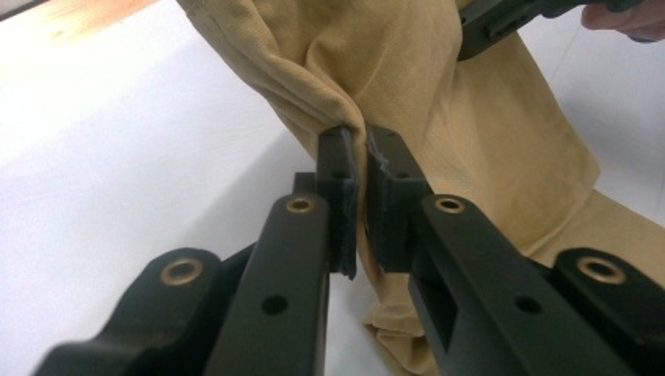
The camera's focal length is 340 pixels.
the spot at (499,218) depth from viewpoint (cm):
19.1
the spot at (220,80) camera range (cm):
24.5
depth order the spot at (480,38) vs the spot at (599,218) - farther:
spot at (599,218)
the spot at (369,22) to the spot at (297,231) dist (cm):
8.3
